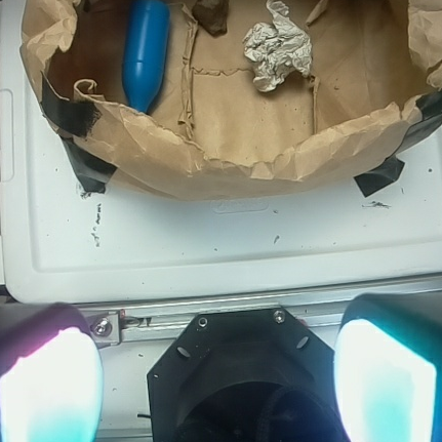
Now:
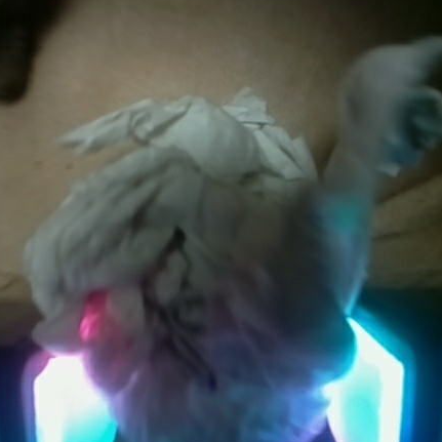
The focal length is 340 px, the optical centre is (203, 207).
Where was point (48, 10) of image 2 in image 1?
[226, 13]
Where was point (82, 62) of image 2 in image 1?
[236, 20]
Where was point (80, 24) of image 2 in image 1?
[233, 14]
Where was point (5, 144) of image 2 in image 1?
[227, 41]
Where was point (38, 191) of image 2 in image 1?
[237, 47]
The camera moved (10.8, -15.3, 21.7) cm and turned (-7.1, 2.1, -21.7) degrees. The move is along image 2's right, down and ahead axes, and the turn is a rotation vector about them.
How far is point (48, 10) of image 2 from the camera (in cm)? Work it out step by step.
In image 1: (226, 13)
Lens distortion: too large to triangulate
Depth ≈ 6.0 cm
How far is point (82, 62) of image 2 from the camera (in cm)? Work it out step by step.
In image 1: (236, 20)
Lens distortion: small
With the camera's turn undone = (236, 20) rotated by (7.1, -2.1, 21.7) degrees = (305, -11)
Shift in x = 305 − 82 = 223 px
Pixels from centre = 305 − 203 = 102 px
Depth = (focal length × move right − pixels from centre × move ahead) / shift = (340 × 10.8 − 102 × 21.7) / 223 = (3672 − 2213.4) / 223 = 1458.6 / 223 = 6.5 cm
